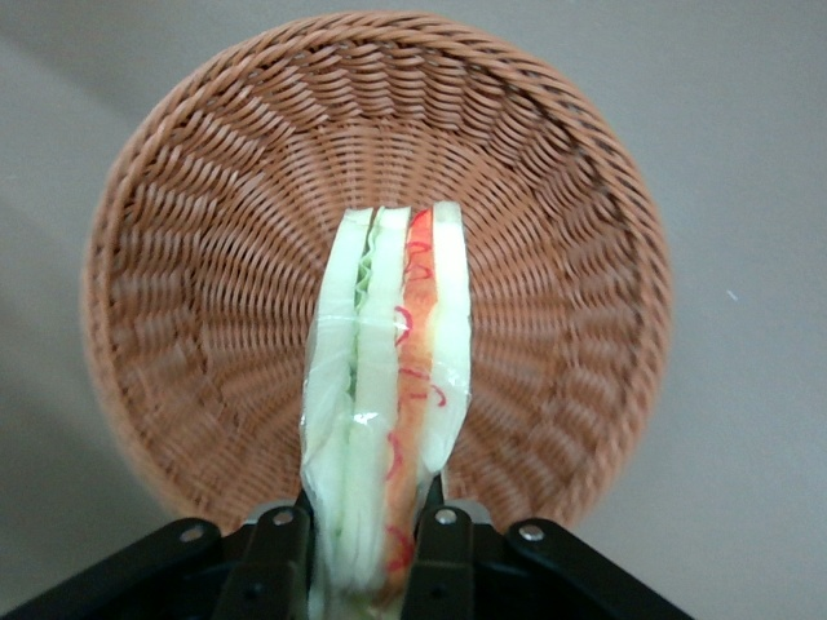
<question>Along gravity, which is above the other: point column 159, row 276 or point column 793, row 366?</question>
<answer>Point column 159, row 276</answer>
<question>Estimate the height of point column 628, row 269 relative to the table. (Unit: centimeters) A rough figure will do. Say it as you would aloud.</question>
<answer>Five centimetres</answer>
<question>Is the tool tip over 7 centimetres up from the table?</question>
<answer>Yes</answer>
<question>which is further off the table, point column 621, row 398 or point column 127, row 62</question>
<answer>Point column 621, row 398</answer>
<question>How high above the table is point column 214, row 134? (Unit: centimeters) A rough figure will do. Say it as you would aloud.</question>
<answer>Four centimetres</answer>
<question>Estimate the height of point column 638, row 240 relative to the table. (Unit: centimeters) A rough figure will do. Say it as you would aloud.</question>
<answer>Six centimetres</answer>
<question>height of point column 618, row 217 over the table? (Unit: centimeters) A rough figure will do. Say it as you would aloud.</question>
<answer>Five centimetres</answer>
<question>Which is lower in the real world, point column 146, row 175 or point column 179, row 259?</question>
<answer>Point column 179, row 259</answer>
